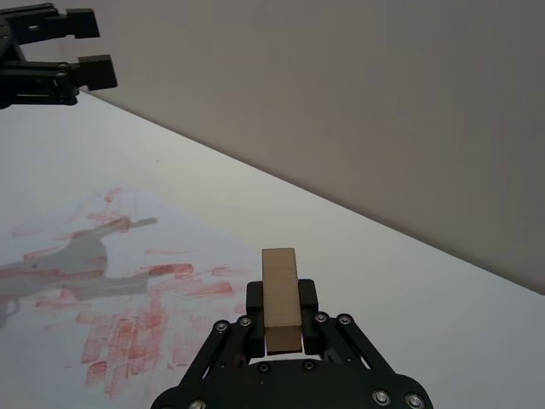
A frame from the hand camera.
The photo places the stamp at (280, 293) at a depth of 6.2 inches.
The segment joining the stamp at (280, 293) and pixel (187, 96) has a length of 17.5 inches.
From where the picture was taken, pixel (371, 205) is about 16.4 inches away.
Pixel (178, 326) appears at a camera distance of 10.7 inches.
